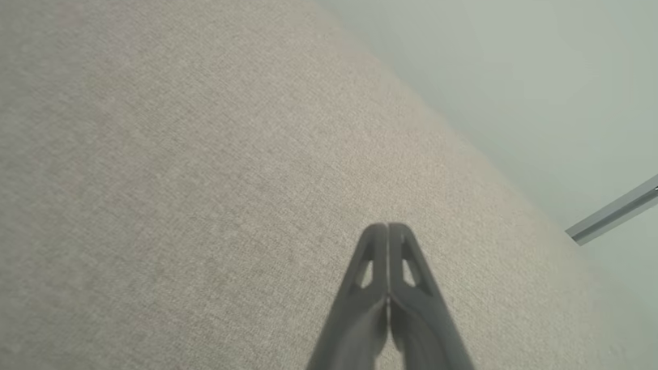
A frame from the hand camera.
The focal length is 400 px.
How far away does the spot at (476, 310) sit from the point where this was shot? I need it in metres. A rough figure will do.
0.27 m, roughly.

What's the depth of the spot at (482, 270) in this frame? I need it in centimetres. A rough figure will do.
Around 30 cm.

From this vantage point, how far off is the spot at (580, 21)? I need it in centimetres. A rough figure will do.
I'd say 59 cm.

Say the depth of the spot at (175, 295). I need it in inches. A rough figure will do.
I'd estimate 7 in.

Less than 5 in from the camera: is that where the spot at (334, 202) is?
No.

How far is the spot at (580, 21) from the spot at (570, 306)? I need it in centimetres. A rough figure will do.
Approximately 48 cm.

